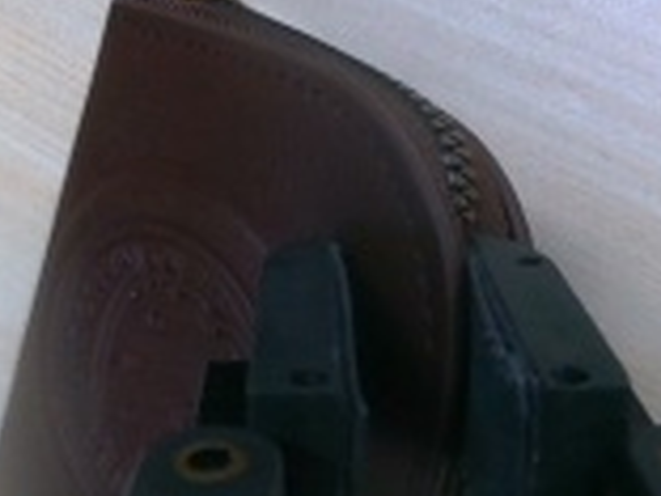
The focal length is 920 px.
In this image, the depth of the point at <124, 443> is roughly 14.6 cm.
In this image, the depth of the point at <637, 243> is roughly 16.1 cm.
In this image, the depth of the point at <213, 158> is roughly 13.4 cm.
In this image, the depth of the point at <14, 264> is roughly 18.6 cm.
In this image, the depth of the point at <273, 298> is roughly 9.5 cm.
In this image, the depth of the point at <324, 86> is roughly 12.2 cm.
